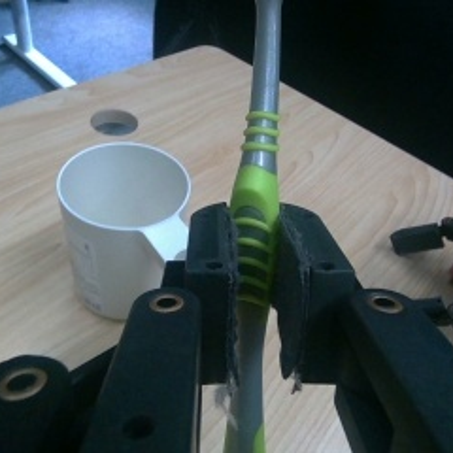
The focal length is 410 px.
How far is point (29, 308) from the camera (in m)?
0.276
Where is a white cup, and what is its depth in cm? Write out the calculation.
Position in the image: (123, 182)
Endpoints: (123, 142), (123, 318)
Span in pixels = 318 − 142 = 176 px
Real span ≈ 11.4 cm
Distance = focal length × real span / span in pixels = 410 × 11.4 / 176 = 26.6 cm
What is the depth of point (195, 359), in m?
0.061
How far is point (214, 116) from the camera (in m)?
0.481
